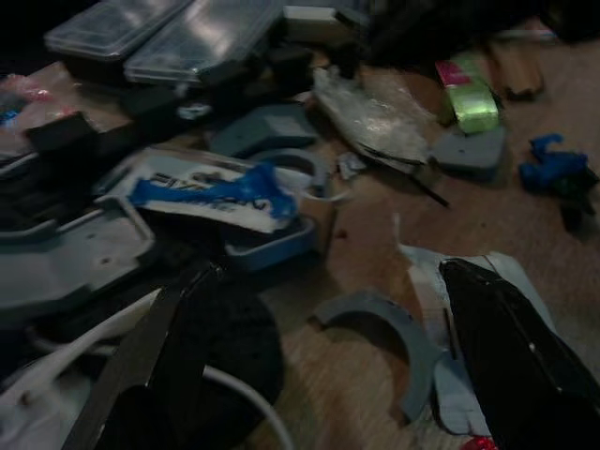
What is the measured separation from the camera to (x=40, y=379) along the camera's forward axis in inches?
5.39

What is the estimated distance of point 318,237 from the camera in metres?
0.224

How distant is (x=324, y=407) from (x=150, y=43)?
30.2cm

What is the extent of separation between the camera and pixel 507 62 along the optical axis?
0.322 m

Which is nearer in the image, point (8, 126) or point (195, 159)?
point (195, 159)

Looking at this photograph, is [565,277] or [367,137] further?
[367,137]

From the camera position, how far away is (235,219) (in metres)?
0.207

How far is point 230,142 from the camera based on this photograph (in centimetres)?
26.7

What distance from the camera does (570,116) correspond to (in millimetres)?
284

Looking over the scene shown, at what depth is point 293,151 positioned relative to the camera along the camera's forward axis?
0.265 metres

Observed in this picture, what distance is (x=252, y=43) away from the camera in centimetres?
30.5

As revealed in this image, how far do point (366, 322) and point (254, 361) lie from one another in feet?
0.210

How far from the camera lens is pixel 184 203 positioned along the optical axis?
0.214m

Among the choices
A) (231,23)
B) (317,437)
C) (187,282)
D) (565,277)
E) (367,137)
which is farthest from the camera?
(231,23)

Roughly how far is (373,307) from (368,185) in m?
0.093

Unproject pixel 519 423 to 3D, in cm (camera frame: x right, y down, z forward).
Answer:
(4.0, 3.7, 7.0)

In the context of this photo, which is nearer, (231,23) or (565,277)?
(565,277)

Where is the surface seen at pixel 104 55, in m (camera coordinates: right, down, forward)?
(-0.164, -0.140, 0.312)

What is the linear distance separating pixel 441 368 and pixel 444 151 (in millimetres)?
146

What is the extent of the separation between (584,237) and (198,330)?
0.229m

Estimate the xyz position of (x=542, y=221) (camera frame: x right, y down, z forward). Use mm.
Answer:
(143, -2, 227)

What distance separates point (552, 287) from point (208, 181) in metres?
0.200

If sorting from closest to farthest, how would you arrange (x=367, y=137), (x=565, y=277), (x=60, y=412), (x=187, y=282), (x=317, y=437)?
(x=187, y=282), (x=60, y=412), (x=317, y=437), (x=565, y=277), (x=367, y=137)
